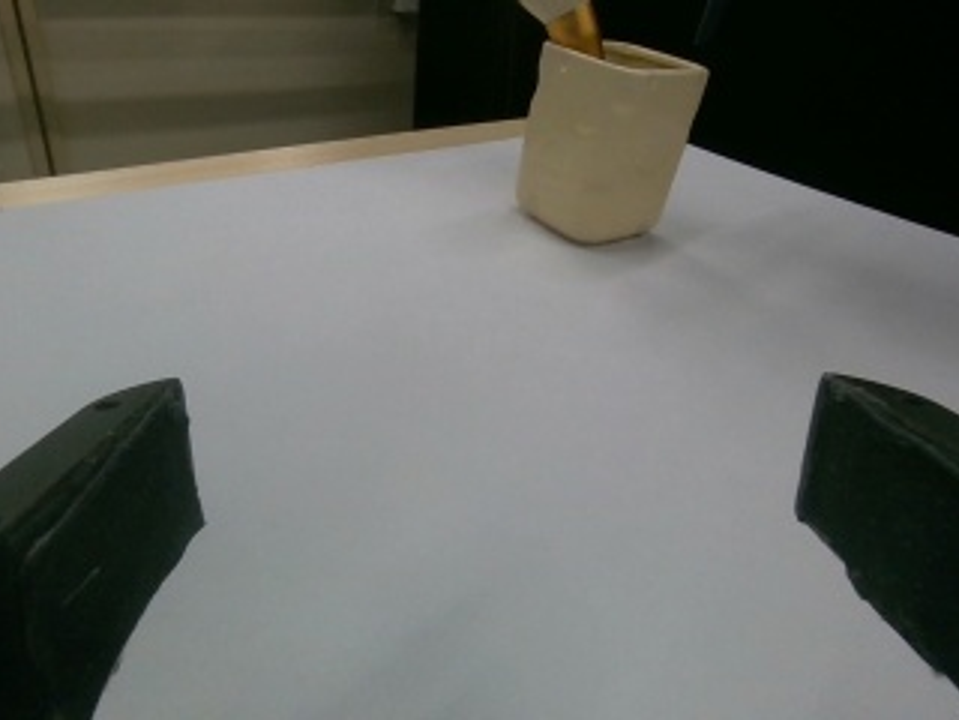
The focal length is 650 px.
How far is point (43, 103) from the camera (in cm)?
127.9
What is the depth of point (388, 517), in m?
0.217
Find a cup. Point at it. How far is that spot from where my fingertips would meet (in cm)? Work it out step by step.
Where the fingertips would meet: at (487, 403), depth: about 11.4 cm
Cup: at (606, 142), depth: about 37.8 cm
Ahead = object depth - fingertip depth = 37.8 - 11.4 = 26.4 cm
Right of the fingertips: about 9.2 cm
Down from the fingertips: about -13.4 cm
Total distance = sqrt(ahead^2 + right^2 + down^2) = sqrt(26.4^2 + 9.2^2 + (-13.4)^2) = 31.0 cm
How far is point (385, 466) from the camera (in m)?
0.236
